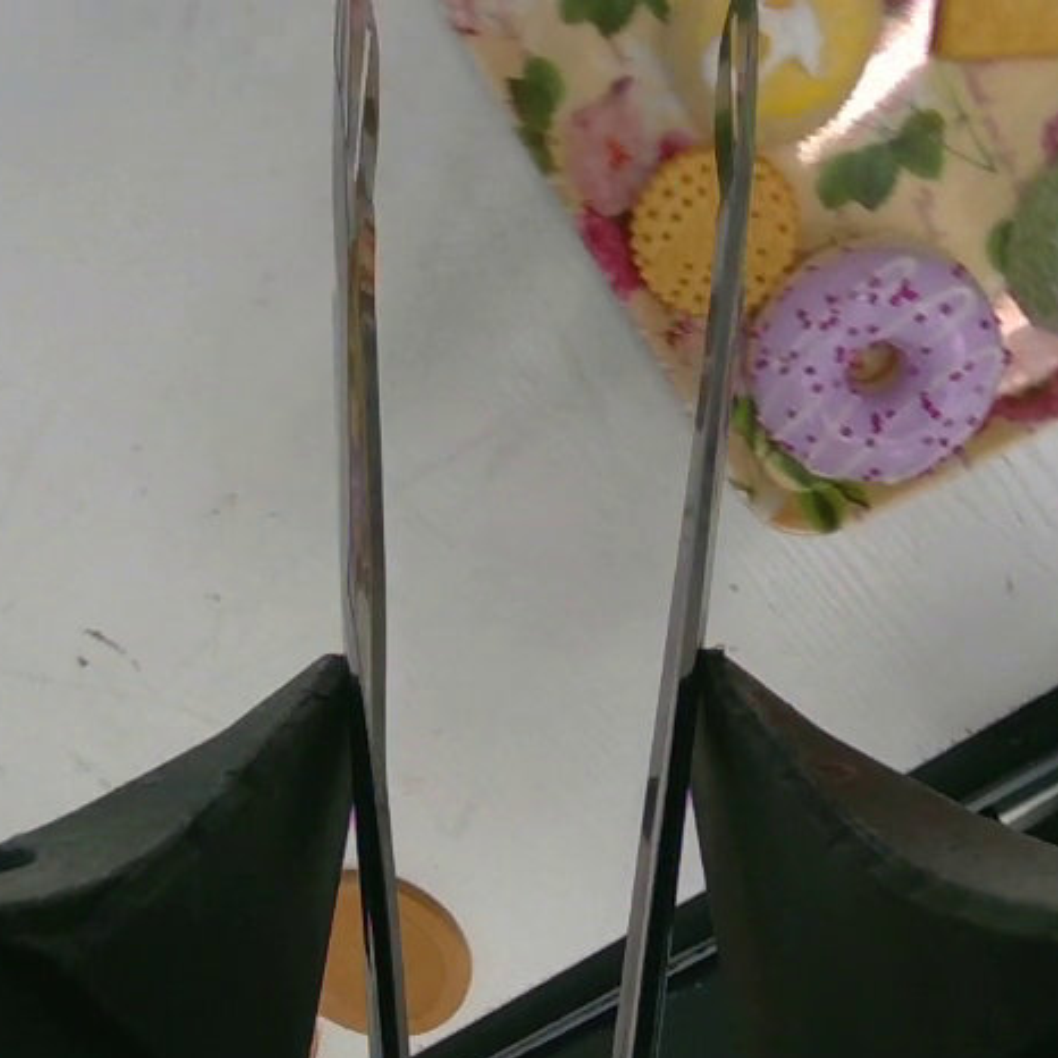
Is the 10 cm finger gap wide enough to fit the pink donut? yes
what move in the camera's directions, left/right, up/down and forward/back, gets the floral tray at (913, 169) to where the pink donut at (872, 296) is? left by 1.7 cm, down by 4.0 cm, back by 1.5 cm
